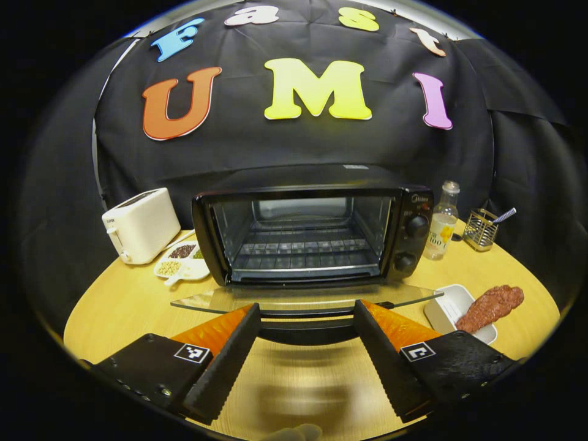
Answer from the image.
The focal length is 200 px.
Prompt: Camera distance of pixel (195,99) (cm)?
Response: 45.9 cm

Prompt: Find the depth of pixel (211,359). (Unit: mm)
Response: 65 mm

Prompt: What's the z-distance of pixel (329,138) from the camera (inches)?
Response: 21.0 in

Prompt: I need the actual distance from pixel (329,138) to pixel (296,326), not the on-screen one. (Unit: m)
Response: 0.558 m

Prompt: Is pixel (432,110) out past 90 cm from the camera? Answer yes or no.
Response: no

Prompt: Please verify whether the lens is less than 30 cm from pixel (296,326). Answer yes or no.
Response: yes

